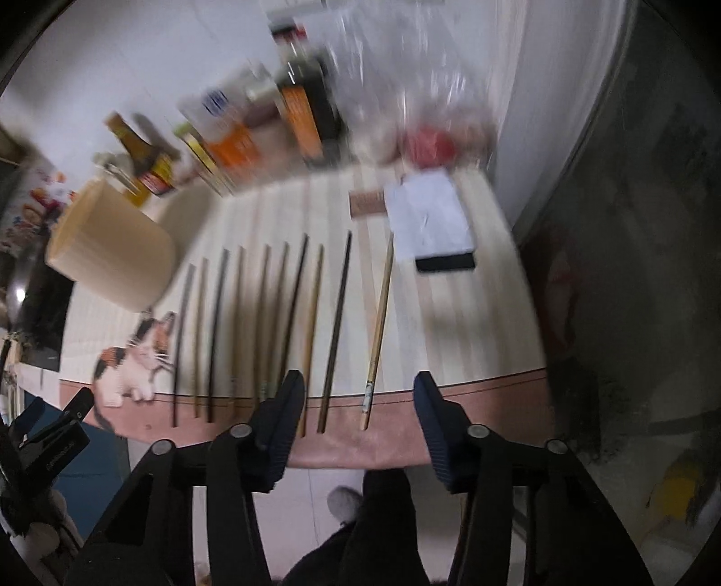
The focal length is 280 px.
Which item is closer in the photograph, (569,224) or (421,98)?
(421,98)

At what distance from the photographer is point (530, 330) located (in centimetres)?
29.6

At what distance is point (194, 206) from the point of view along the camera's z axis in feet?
1.507

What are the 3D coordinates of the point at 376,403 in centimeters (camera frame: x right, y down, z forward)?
(2.0, 10.8, 29.7)

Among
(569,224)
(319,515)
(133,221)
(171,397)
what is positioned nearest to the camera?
(133,221)

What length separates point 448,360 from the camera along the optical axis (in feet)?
0.985

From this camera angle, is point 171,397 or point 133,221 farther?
point 171,397

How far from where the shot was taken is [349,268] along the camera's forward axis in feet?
1.171

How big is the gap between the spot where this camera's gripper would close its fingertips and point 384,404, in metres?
0.183

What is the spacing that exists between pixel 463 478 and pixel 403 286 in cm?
28.4

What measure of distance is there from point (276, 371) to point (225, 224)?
27.1cm

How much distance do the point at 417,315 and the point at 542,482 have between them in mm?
271

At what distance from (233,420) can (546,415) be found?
38.4 cm

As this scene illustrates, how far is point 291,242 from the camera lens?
1.268 feet

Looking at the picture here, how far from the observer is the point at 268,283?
0.368 m

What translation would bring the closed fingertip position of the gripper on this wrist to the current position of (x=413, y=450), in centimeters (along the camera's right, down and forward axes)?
(5.9, 12.1, 14.5)

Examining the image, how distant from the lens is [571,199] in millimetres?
351

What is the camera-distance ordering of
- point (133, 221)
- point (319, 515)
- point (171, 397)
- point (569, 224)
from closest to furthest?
point (133, 221), point (171, 397), point (569, 224), point (319, 515)

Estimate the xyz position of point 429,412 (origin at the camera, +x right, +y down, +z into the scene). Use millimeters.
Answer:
(25, 38, 93)

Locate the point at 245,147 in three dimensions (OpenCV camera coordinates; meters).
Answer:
(-0.181, -0.255, 0.370)

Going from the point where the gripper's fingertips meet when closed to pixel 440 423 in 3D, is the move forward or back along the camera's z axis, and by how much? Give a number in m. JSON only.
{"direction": "back", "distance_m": 0.047}

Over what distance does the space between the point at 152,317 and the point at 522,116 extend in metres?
0.668

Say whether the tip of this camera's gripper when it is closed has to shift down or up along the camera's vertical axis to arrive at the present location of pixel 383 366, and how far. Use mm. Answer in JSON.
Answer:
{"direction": "down", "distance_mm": 31}

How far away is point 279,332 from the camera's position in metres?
0.341

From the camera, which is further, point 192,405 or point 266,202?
point 266,202

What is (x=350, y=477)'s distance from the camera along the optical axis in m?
0.944

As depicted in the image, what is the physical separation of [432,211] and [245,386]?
0.334m
